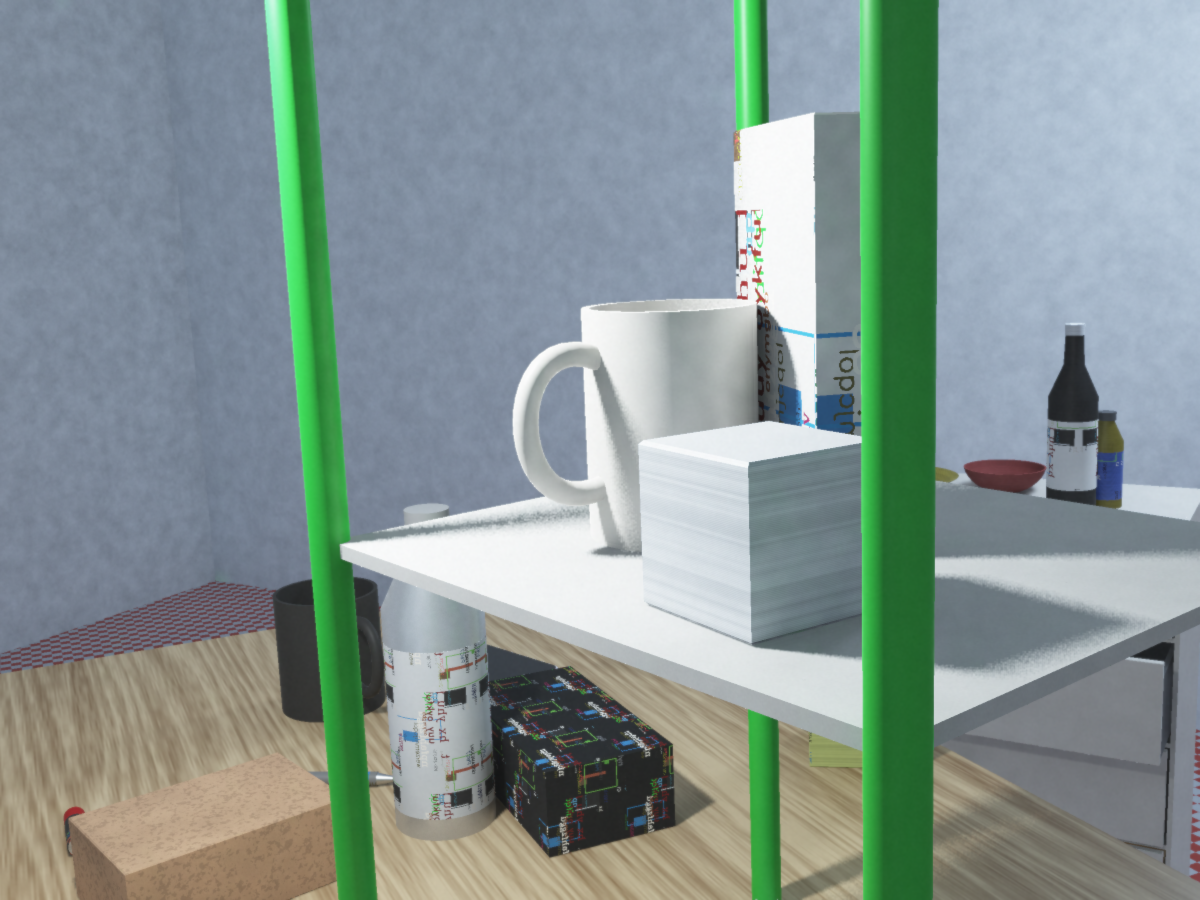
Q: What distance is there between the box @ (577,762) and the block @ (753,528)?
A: ~0.478 m
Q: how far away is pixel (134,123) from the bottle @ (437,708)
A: ~4.330 m
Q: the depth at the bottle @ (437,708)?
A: ~0.845 m
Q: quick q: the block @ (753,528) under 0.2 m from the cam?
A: nope
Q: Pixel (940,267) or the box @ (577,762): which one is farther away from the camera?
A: pixel (940,267)
